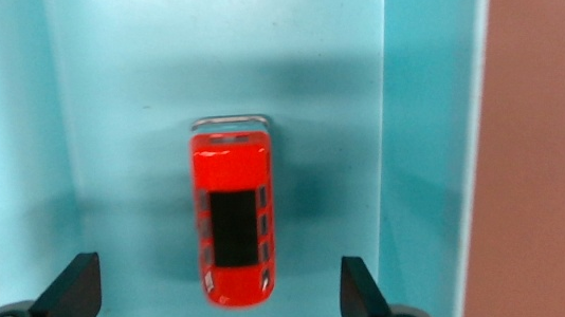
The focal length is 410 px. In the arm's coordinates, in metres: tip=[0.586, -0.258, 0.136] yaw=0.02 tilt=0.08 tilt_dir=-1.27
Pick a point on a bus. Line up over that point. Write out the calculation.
Bus: at (233, 217)
Where the gripper would land: (228, 196)
Error right in the picture ≈ 0.003 m
Error up in the picture ≈ -0.013 m
Picture right, in the arm's axes = (cos(yaw), sin(yaw)) = (cos(0.02), sin(0.02)) = (1.000, 0.020)
Picture up, in the arm's axes = (-sin(yaw), cos(yaw)) = (-0.020, 1.000)
Move = error right × picture right + error up × picture up = 0.003 × (1.000, 0.020) + (-0.013) × (-0.020, 1.000) = (0.003, -0.013) m
New position = tip + move = (0.586, -0.258) + (0.003, -0.013) = (0.589, -0.271) m
Distance to move = √(0.003² + (-0.013)²) = 0.013 m
Lined up before moving (within 0.02 m)? 0.013 < 0.02, so yes
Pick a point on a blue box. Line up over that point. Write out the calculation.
Blue box: at (423, 128)
Where the gripper would land: (228, 196)
Error right in the picture ≈ 0.113 m
Error up in the picture ≈ 0.038 m
Picture right, in the arm's axes = (cos(yaw), sin(yaw)) = (cos(0.02), sin(0.02)) = (1.000, 0.020)
Picture up, in the arm's axes = (-sin(yaw), cos(yaw)) = (-0.020, 1.000)
Move = error right × picture right + error up × picture up = 0.113 × (1.000, 0.020) + 0.038 × (-0.020, 1.000) = (0.112, 0.040) m
New position = tip + move = (0.586, -0.258) + (0.112, 0.040) = (0.698, -0.218) m
Distance to move = √(0.112² + 0.040²) = 0.119 m
Lined up before moving (within 0.02 m)? 0.119 ≥ 0.02, so no
